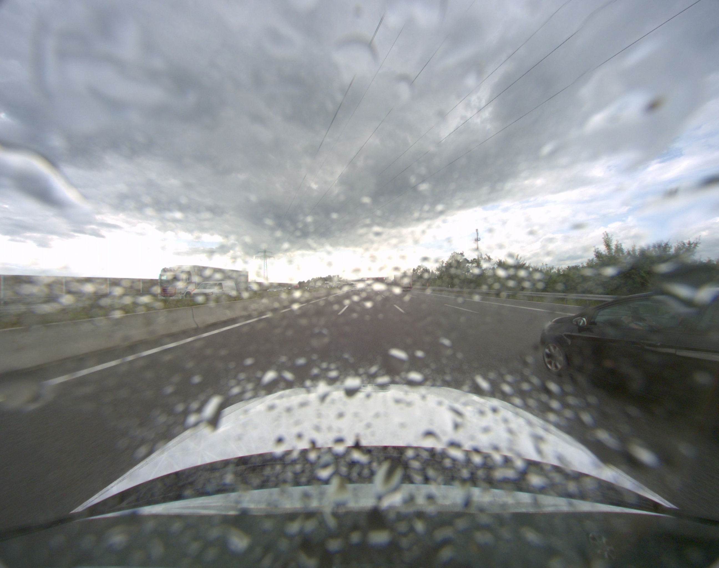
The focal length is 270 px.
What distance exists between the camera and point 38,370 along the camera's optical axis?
5.02 m

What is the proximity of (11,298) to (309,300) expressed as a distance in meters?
26.1

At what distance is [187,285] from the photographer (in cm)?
2975

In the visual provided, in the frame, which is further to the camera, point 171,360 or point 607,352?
point 171,360

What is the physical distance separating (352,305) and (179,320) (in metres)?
11.7

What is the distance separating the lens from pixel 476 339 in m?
7.24

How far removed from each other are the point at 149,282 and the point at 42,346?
45310 millimetres

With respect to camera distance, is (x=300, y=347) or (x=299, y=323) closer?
(x=300, y=347)

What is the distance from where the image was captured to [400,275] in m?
55.9

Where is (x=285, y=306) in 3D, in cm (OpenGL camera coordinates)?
(-586, -177, -1993)

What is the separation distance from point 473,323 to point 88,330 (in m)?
11.2

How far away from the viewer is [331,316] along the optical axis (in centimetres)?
1310

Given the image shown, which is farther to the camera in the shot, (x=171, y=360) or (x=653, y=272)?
(x=653, y=272)

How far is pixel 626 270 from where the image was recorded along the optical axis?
18770 millimetres

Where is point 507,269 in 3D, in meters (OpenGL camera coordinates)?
(19.69, 1.75, -37.05)

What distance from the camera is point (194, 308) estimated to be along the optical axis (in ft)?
33.1

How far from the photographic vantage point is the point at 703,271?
57.2ft

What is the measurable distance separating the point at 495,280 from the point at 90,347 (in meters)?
37.8

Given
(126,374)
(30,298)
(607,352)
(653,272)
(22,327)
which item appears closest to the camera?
(607,352)

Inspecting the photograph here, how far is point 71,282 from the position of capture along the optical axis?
30.7 m

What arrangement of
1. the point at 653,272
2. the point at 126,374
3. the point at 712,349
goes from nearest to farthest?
the point at 712,349 → the point at 126,374 → the point at 653,272

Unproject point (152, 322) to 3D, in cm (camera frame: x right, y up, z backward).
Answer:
(-636, -118, -806)

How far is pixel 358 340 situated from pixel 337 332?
1639mm
